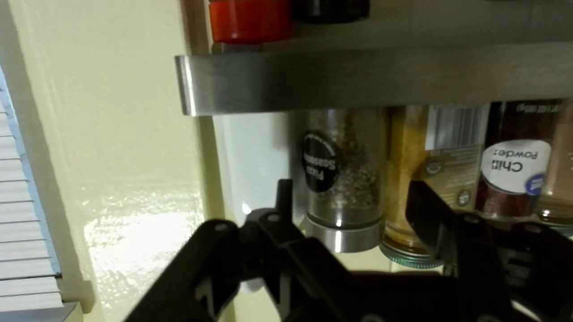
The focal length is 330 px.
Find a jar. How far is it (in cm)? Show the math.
Pixel: (345, 135)
Edges: (305, 178), (382, 181)
Span in pixels = sqrt((382 - 305)^2 + (181 - 178)^2) = 77 px
True span ≈ 4.0 cm
Distance = focal length * true span / span in pixels = 330 * 4.0 / 77 = 17.1 cm
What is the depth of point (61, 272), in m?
0.350
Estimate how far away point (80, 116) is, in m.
0.197
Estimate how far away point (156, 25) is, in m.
0.183
